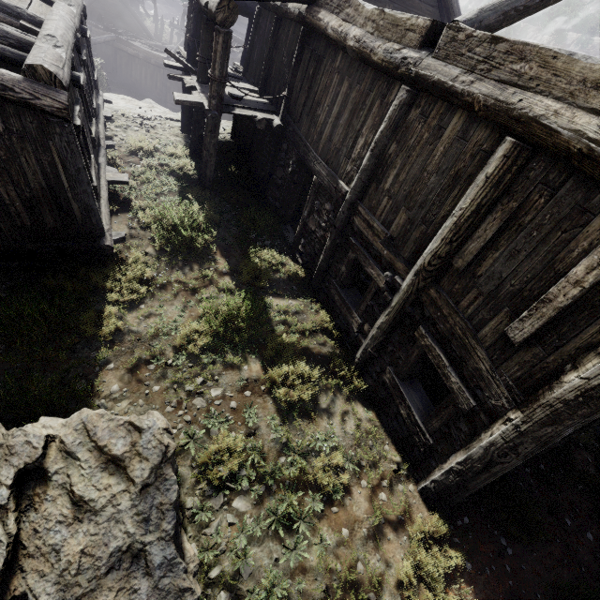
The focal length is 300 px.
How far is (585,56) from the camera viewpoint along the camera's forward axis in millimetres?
3121

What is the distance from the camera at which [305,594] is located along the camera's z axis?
3871mm

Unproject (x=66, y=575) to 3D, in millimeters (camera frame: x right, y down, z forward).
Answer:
(-2207, 2596, 2830)

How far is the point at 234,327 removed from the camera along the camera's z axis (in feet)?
20.6

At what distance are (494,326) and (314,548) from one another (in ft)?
13.0

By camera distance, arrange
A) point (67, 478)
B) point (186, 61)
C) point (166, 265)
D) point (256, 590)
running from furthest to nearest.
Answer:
1. point (186, 61)
2. point (166, 265)
3. point (256, 590)
4. point (67, 478)

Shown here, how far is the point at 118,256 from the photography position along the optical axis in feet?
22.1

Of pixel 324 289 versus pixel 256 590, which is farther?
pixel 324 289

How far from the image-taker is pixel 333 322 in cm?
728

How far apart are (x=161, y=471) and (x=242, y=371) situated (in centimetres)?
263

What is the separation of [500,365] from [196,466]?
4.53m

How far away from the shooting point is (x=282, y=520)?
169 inches

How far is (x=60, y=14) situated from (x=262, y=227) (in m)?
6.38

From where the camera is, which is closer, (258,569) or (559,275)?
(559,275)

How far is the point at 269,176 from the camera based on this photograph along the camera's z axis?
1042 centimetres

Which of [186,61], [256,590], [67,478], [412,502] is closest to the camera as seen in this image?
[67,478]

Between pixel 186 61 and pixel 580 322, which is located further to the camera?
pixel 186 61

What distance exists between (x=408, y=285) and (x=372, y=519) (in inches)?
148

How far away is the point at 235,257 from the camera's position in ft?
26.6

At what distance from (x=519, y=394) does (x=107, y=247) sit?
7677 mm

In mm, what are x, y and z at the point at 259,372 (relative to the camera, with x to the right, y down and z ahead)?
(-803, 1430, 5906)

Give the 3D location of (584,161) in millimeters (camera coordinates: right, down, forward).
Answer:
(2921, -1420, 3080)

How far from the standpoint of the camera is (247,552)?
13.0 feet
